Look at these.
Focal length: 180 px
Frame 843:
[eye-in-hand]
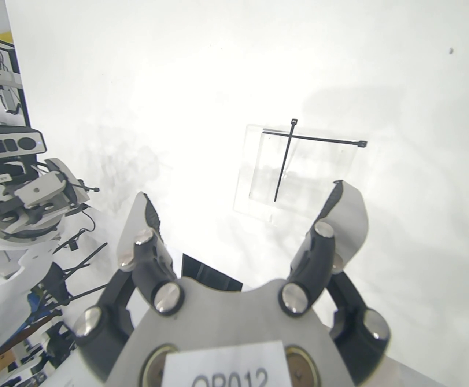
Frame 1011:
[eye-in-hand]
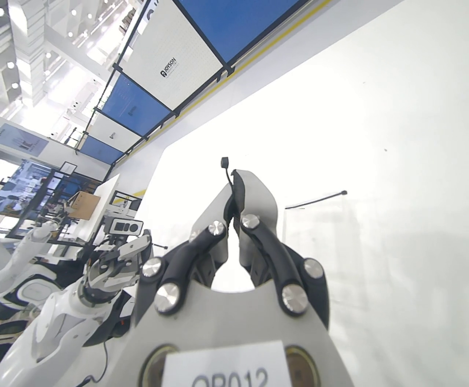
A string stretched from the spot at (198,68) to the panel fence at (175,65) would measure 33.5 centimetres.
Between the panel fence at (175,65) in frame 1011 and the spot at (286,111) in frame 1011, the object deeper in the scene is the panel fence at (175,65) in frame 1011.
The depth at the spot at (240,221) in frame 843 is 22.9 centimetres.
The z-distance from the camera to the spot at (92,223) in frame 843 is 193.2 centimetres.
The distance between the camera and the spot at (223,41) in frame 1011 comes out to 197.0 centimetres.
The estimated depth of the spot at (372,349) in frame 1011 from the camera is 15.1 centimetres.
